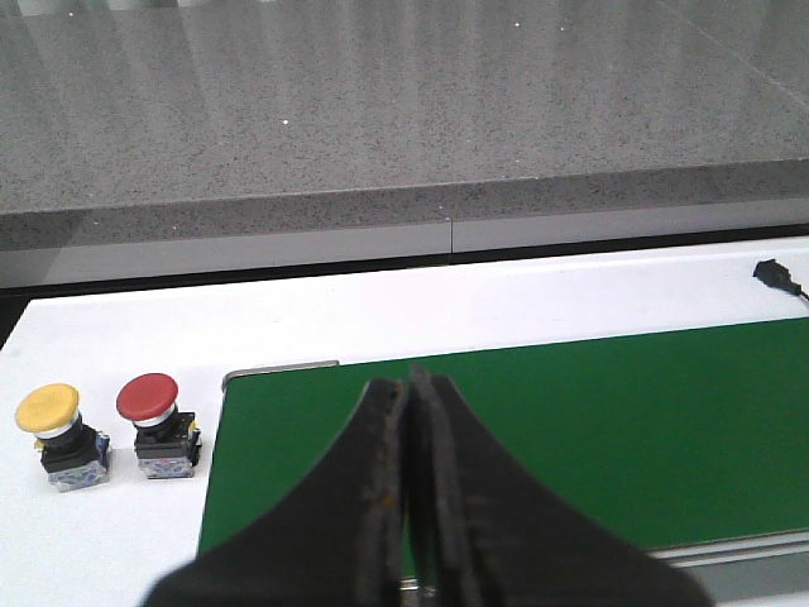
Q1. Pulling the yellow button at (48, 407) to centre it in the picture: is the leading edge its left or right side? Return JSON.
A1. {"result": "right"}

Q2. Which way should the red button at (147, 397) slide to get closer to the centre of the photo, left or right? Return JSON.
A2. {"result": "right"}

Q3. If a grasp were aimed at the exact centre of this view, on which side of the gripper would the red button at (147, 397) be, left or right? Return JSON.
A3. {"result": "left"}

